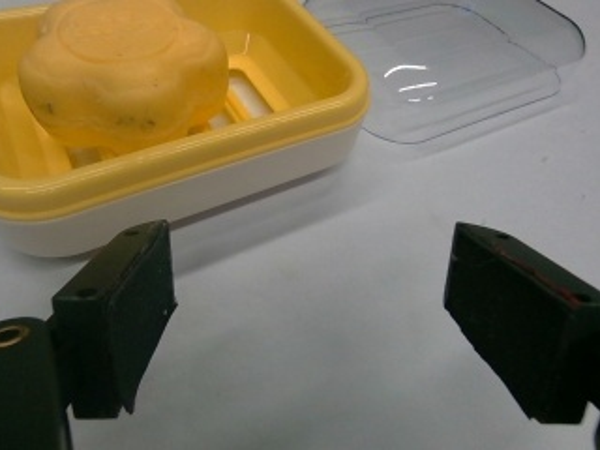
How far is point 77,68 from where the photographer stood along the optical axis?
11.1 centimetres

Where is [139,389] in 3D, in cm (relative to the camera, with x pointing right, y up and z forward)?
(-4.4, -4.5, 10.7)

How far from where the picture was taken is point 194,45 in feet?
0.412

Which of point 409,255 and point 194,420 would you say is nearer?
point 194,420

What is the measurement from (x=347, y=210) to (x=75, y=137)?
9.6cm

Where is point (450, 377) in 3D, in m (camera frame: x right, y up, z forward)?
(0.044, -0.045, 0.123)

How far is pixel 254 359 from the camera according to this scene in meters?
0.117

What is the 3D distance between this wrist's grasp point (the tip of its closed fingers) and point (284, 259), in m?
0.025

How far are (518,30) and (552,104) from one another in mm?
70

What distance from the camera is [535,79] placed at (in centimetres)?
22.5

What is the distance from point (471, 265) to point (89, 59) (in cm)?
11.5

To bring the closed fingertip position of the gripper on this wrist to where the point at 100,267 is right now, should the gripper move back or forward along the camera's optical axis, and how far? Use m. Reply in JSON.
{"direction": "back", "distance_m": 0.042}

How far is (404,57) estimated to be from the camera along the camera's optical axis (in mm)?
220

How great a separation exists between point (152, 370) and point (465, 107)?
0.587 ft

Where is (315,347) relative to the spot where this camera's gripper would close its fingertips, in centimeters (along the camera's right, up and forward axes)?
(0.3, -2.9, 0.8)

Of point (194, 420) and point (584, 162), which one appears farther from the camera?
point (584, 162)

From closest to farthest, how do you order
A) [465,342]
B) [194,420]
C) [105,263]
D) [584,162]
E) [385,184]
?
[105,263] → [194,420] → [465,342] → [385,184] → [584,162]

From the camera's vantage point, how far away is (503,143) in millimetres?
190

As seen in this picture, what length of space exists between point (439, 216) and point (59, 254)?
0.433ft

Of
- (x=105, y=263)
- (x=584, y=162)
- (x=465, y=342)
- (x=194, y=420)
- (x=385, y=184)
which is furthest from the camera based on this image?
(x=584, y=162)

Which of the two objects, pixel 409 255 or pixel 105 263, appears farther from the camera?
pixel 409 255

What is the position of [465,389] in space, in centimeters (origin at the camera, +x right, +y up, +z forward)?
(4.8, -4.8, 12.2)

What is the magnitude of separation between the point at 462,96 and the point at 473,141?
1.25 inches

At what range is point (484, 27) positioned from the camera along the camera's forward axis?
0.252 meters

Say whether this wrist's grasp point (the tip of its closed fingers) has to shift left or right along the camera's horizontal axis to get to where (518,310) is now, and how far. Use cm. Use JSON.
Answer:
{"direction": "right", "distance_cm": 3.9}

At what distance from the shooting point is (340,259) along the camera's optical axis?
0.463ft

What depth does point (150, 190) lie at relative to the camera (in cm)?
11.1
